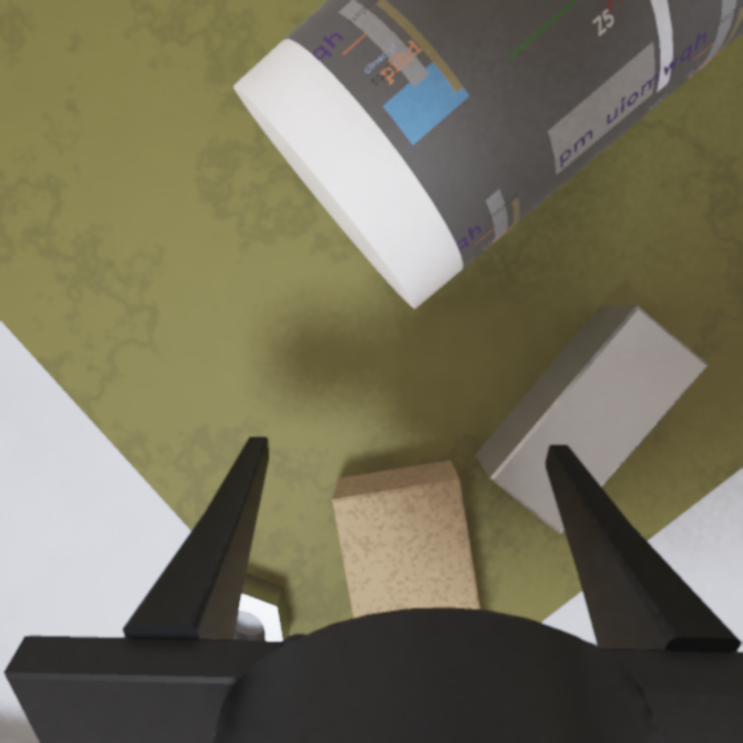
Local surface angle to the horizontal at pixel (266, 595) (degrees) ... 89
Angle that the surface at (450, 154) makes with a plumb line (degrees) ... 65
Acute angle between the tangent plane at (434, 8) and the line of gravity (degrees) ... 78
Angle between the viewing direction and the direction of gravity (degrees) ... 6
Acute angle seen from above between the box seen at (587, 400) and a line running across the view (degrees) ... 51
